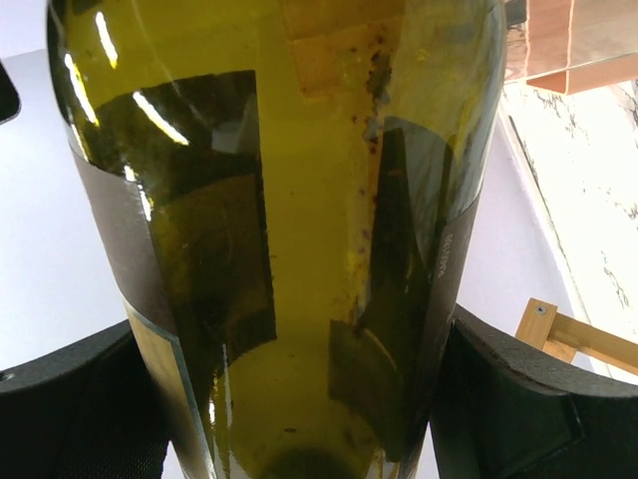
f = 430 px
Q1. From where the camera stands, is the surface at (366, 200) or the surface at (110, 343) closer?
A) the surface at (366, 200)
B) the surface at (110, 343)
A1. A)

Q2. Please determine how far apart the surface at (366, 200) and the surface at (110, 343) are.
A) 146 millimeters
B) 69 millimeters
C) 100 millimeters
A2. B)

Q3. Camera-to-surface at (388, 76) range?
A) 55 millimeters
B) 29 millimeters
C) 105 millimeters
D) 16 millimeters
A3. A)

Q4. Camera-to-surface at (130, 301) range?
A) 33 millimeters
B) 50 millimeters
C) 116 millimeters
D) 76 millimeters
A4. D)

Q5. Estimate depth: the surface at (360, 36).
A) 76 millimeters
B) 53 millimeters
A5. B)

